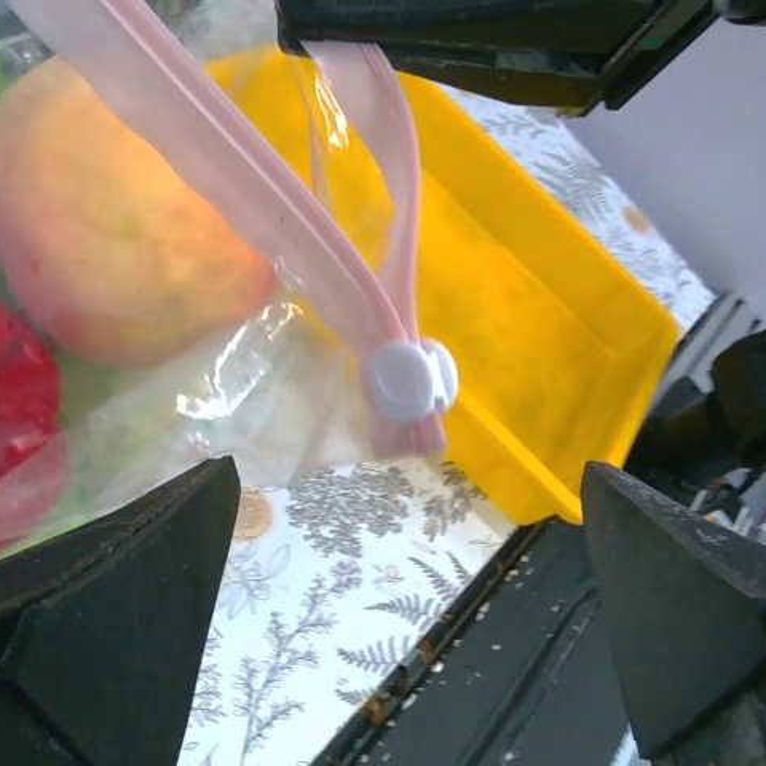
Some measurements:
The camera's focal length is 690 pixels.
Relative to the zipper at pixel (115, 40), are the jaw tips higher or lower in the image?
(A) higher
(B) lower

B

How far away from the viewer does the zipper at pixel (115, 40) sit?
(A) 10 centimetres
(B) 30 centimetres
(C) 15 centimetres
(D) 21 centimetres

A

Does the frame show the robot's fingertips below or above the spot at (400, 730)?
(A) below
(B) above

B

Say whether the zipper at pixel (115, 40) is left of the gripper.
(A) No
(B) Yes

B

